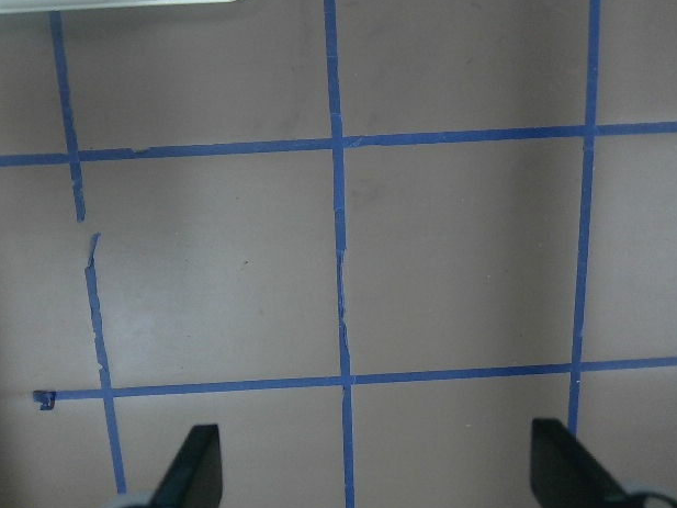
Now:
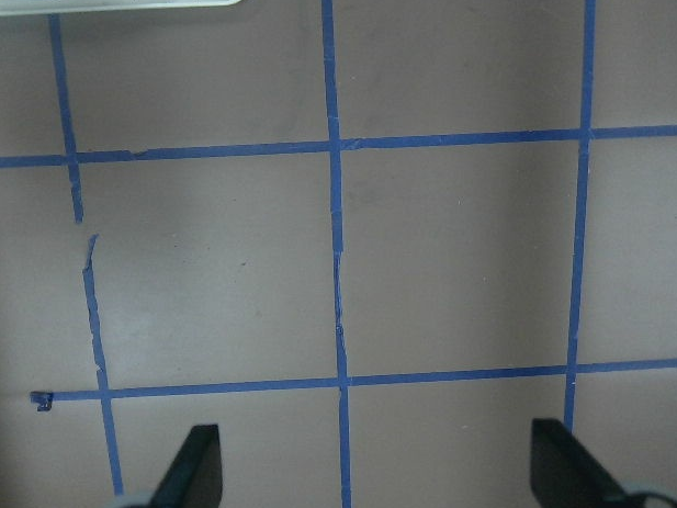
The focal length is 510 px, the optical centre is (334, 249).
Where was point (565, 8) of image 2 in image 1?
[569, 3]
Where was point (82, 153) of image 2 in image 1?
[84, 151]
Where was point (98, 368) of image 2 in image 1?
[100, 366]
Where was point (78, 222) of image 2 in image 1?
[80, 220]
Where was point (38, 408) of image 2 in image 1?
[41, 407]
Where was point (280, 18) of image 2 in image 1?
[282, 14]
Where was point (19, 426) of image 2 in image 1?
[21, 425]
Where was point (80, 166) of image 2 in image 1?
[82, 164]
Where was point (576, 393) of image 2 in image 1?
[581, 391]
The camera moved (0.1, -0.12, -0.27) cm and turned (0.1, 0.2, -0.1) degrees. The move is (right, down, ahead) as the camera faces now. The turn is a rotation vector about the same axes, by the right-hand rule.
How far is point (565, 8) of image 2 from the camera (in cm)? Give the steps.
In image 1: (569, 3)
Lens distortion: small
Without the rotation = (569, 3) rotated by (-0.1, -0.2, 0.1) degrees = (567, 5)
Shift in y = 5 - 8 = -3 px, too small to triangulate
Estimated depth: about 46.0 cm
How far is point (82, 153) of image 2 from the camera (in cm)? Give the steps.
In image 1: (84, 151)
Lens distortion: small
Without the rotation = (84, 151) rotated by (-0.1, -0.2, 0.1) degrees = (82, 151)
Shift in y = 151 - 153 = -2 px, too small to triangulate
Estimated depth: about 47.3 cm
